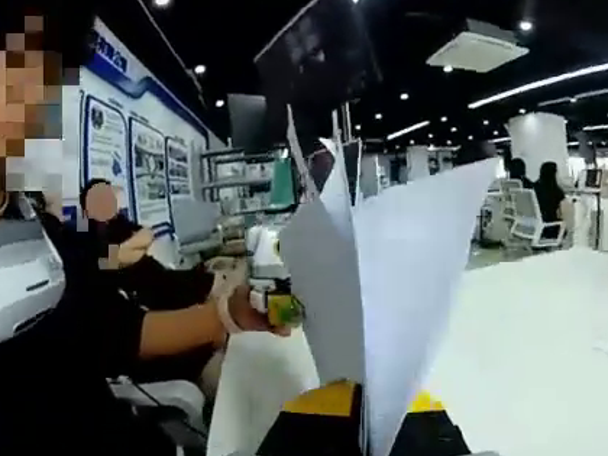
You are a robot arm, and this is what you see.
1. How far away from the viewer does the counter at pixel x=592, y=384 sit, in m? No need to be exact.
0.22 m
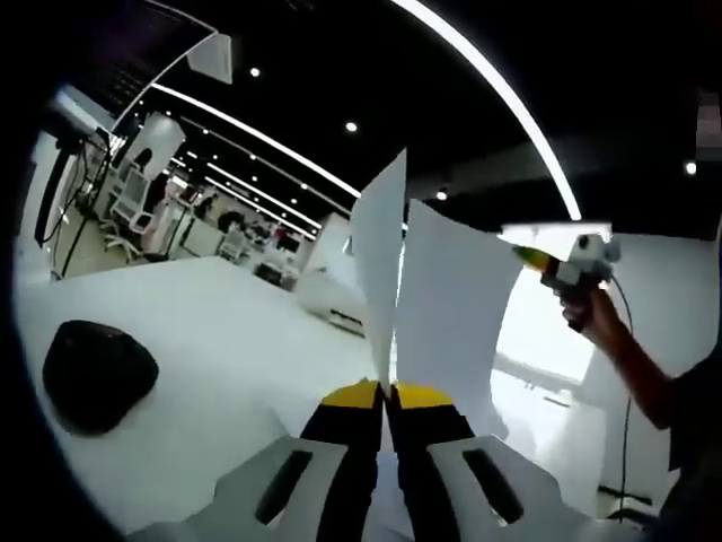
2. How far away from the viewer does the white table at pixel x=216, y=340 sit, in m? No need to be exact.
0.22 m
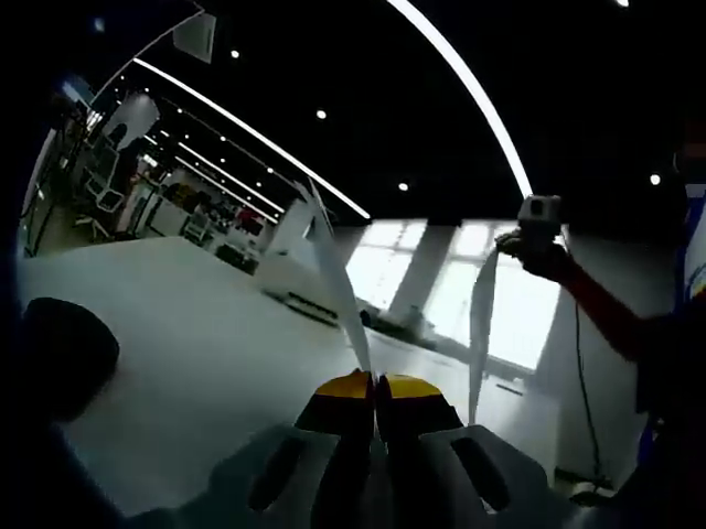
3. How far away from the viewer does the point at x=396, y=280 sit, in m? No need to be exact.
3.90 m
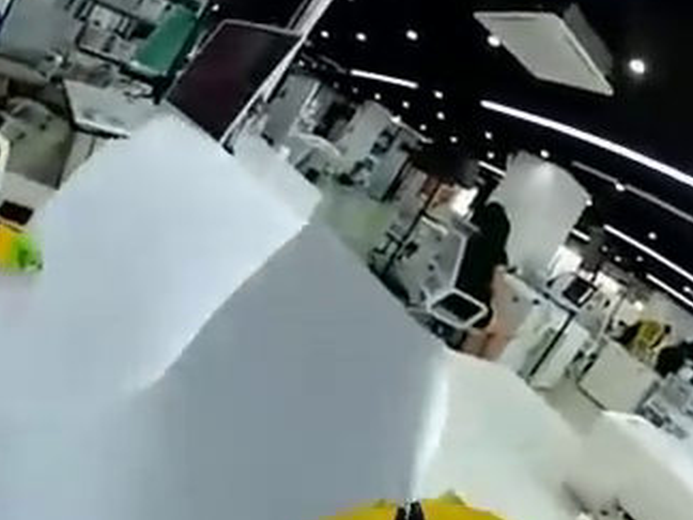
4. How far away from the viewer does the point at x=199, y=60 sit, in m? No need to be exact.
0.88 m
